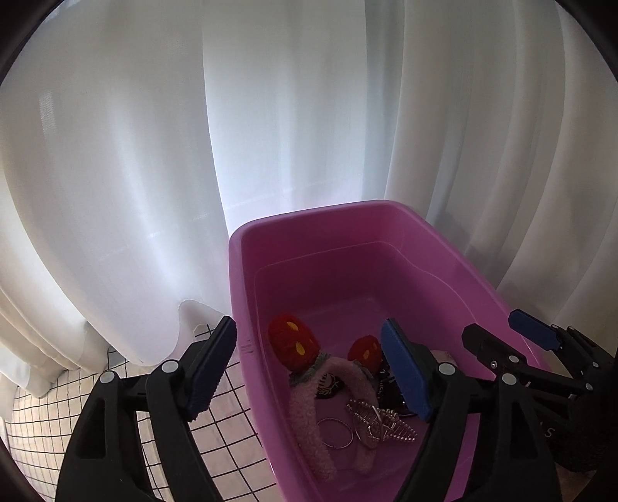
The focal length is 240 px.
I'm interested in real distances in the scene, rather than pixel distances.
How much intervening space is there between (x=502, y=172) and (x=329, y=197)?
0.830 ft

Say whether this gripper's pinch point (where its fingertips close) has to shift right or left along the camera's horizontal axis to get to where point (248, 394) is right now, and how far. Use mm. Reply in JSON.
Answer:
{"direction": "left", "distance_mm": 40}

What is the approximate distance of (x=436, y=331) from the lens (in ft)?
0.931

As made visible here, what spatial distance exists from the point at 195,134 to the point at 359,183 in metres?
0.246

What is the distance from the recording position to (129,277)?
0.684ft

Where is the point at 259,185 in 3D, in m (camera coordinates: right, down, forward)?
(-0.067, -0.097, 0.303)

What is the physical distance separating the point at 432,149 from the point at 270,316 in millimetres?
333

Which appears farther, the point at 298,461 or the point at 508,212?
the point at 508,212

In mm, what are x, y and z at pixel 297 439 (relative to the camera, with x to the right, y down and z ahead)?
(-10, 156, 160)

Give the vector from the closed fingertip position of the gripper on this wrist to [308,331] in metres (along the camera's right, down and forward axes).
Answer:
(-0.001, 0.046, 0.122)

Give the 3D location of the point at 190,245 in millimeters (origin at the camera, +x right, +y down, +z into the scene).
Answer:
(-145, -16, 263)

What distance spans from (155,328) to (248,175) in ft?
0.778

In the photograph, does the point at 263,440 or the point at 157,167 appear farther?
the point at 157,167

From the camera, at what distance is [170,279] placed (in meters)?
0.305

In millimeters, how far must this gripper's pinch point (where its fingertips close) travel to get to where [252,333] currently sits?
66

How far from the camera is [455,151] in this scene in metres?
0.297

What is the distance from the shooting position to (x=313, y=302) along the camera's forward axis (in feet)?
1.268

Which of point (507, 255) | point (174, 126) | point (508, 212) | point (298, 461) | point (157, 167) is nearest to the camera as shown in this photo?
point (298, 461)

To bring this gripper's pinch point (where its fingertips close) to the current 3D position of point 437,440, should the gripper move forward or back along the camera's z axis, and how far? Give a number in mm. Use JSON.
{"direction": "back", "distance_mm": 88}

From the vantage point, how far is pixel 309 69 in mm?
213

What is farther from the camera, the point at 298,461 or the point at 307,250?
the point at 307,250

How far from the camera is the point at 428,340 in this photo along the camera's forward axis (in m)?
0.300

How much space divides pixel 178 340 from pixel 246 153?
0.281 metres

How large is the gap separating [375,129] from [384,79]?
85mm

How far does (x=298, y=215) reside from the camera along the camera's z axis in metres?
0.295

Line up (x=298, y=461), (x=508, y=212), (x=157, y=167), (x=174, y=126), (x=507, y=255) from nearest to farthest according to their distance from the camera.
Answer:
(x=298, y=461) < (x=174, y=126) < (x=157, y=167) < (x=508, y=212) < (x=507, y=255)

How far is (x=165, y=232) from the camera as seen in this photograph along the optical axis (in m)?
0.261
